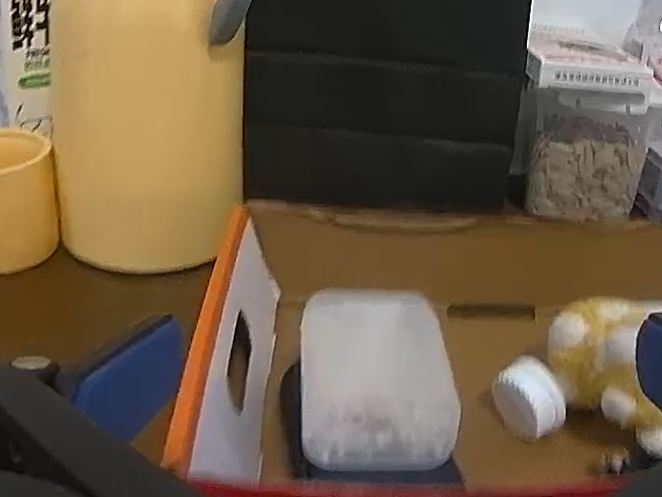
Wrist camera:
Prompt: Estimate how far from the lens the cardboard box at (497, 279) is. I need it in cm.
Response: 45.1 cm

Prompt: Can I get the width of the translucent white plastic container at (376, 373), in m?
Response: 0.063 m

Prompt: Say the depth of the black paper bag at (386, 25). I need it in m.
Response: 0.571 m

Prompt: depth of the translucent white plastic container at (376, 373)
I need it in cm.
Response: 28.7 cm

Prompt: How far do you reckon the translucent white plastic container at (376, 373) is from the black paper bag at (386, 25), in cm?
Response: 34.3 cm

